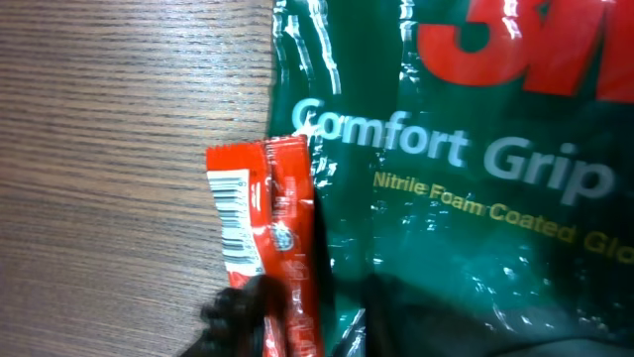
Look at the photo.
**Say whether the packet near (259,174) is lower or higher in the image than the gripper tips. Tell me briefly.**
The packet near (259,174) is higher in the image.

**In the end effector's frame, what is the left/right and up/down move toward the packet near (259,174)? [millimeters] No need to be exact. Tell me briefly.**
Shift 15 millimeters left and 35 millimeters up.

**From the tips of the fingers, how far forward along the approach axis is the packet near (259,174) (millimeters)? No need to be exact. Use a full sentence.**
Measured along the approach axis, the fingertips are short of the packet near (259,174) by 8 millimeters.

